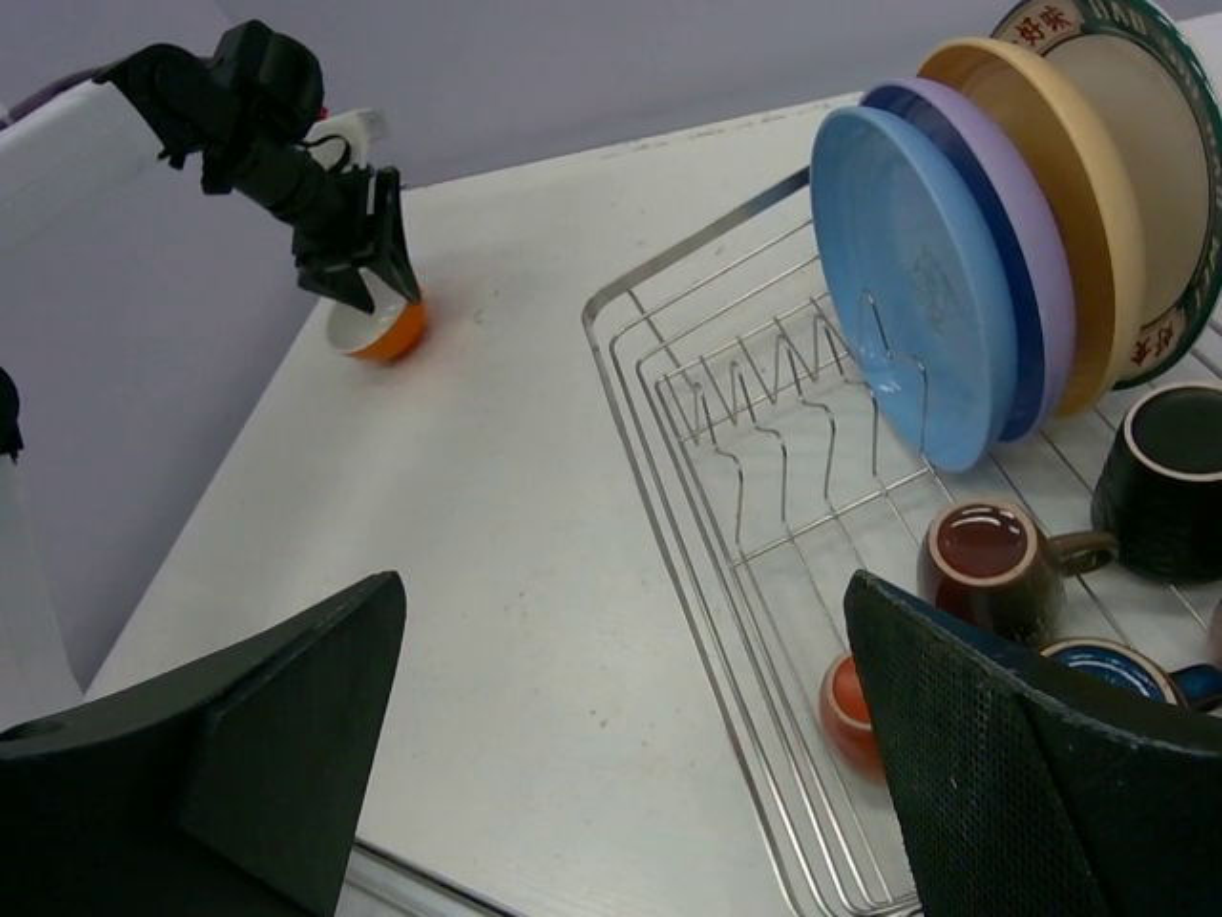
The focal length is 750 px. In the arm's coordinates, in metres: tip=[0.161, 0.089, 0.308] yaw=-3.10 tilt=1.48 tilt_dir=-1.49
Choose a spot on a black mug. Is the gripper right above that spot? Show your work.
Black mug: at (1156, 501)
Going straight down, the gripper lands at: (899, 806)
Offset right in the picture ~ 0.140 m
Offset up in the picture ~ 0.095 m
Picture right, in the arm's axes = (cos(yaw), sin(yaw)) = (cos(-3.10), sin(-3.10)) = (-0.999, -0.042)
Picture up, in the arm's axes = (-sin(yaw), cos(yaw)) = (0.042, -0.999)
Move = offset right * picture right + offset up * picture up = 0.140 * (-0.999, -0.042) + 0.095 * (0.042, -0.999) = (-0.136, -0.101) m
New position = tip + move = (0.161, 0.089) + (-0.136, -0.101) = (0.025, -0.012) m
Length of the move = sqrt((-0.136)**2 + (-0.101)**2) = 0.169 m
Lined up (within 0.02 m)? 0.169 >= 0.02, so no
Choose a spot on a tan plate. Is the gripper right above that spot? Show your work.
Tan plate: at (1072, 153)
Going straight down, the gripper lands at: (899, 806)
Offset right in the picture ~ 0.141 m
Offset up in the picture ~ 0.201 m
Picture right, in the arm's axes = (cos(yaw), sin(yaw)) = (cos(-3.10), sin(-3.10)) = (-0.999, -0.042)
Picture up, in the arm's axes = (-sin(yaw), cos(yaw)) = (0.042, -0.999)
Move = offset right * picture right + offset up * picture up = 0.141 * (-0.999, -0.042) + 0.201 * (0.042, -0.999) = (-0.132, -0.207) m
New position = tip + move = (0.161, 0.089) + (-0.132, -0.207) = (0.029, -0.118) m
Length of the move = sqrt((-0.132)**2 + (-0.207)**2) = 0.246 m
Lined up (within 0.02 m)? 0.246 >= 0.02, so no
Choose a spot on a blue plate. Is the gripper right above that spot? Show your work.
Blue plate: at (902, 230)
Going straight down, the gripper lands at: (899, 806)
Offset right in the picture ~ 0.076 m
Offset up in the picture ~ 0.274 m
Picture right, in the arm's axes = (cos(yaw), sin(yaw)) = (cos(-3.10), sin(-3.10)) = (-0.999, -0.042)
Picture up, in the arm's axes = (-sin(yaw), cos(yaw)) = (0.042, -0.999)
Move = offset right * picture right + offset up * picture up = 0.076 * (-0.999, -0.042) + 0.274 * (0.042, -0.999) = (-0.064, -0.277) m
New position = tip + move = (0.161, 0.089) + (-0.064, -0.277) = (0.097, -0.188) m
Length of the move = sqrt((-0.064)**2 + (-0.277)**2) = 0.284 m
Lined up (within 0.02 m)? 0.284 >= 0.02, so no
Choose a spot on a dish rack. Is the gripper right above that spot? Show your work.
Dish rack: at (778, 486)
Going straight down, the gripper lands at: (899, 806)
Offset right in the picture ~ -0.039 m
Offset up in the picture ~ 0.202 m
Picture right, in the arm's axes = (cos(yaw), sin(yaw)) = (cos(-3.10), sin(-3.10)) = (-0.999, -0.042)
Picture up, in the arm's axes = (-sin(yaw), cos(yaw)) = (0.042, -0.999)
Move = offset right * picture right + offset up * picture up = -0.039 * (-0.999, -0.042) + 0.202 * (0.042, -0.999) = (0.047, -0.200) m
New position = tip + move = (0.161, 0.089) + (0.047, -0.200) = (0.208, -0.111) m
Length of the move = sqrt(0.047**2 + (-0.200)**2) = 0.205 m
Lined up (within 0.02 m)? 0.205 >= 0.02, so no
